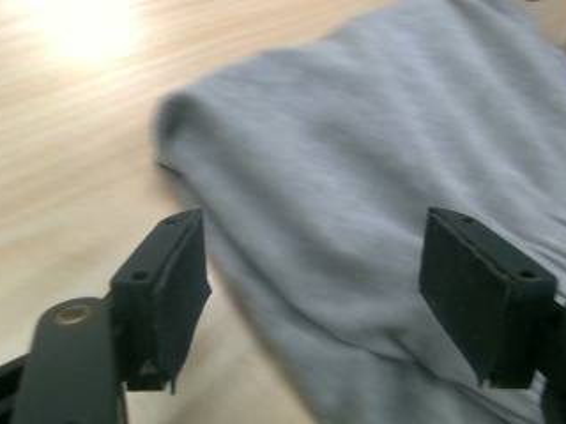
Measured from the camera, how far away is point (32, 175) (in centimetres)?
14.5

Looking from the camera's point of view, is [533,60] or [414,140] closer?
[414,140]

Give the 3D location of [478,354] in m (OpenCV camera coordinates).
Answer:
(0.038, 0.027, 0.074)

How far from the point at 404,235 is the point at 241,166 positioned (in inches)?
2.25

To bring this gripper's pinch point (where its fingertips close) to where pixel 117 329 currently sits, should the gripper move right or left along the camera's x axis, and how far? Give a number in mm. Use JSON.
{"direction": "left", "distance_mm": 36}

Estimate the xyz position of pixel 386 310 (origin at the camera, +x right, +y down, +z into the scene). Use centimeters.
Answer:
(2.9, 2.8, 10.9)

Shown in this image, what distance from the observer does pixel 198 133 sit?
0.430 feet

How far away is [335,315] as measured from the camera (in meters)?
0.106

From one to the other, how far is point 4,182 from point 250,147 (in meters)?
0.096

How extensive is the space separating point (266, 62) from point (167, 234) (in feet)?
0.323

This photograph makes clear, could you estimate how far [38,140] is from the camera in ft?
0.505

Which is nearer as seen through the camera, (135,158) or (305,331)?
(305,331)

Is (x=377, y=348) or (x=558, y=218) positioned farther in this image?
(x=558, y=218)

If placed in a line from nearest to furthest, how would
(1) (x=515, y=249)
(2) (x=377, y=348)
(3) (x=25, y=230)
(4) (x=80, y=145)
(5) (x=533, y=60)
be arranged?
(1) (x=515, y=249) < (2) (x=377, y=348) < (3) (x=25, y=230) < (4) (x=80, y=145) < (5) (x=533, y=60)

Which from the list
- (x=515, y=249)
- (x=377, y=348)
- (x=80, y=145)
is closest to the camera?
(x=515, y=249)

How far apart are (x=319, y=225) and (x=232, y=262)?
0.038 m

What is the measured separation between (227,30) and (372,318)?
0.180 meters

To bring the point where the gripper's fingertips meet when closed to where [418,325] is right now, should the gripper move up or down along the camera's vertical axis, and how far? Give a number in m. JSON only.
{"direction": "down", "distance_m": 0.024}

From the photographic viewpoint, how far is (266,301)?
0.123 meters

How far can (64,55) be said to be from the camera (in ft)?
0.593

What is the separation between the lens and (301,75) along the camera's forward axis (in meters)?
0.155

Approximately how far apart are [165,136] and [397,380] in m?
0.110

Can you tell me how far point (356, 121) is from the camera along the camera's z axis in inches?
5.85

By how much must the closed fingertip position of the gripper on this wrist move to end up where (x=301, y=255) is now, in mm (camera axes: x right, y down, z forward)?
(-3, 5, 0)

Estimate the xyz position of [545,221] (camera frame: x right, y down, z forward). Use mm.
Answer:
(110, 4, 161)

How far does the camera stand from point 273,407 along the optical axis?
0.123 m

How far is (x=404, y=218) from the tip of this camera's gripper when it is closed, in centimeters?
4.2
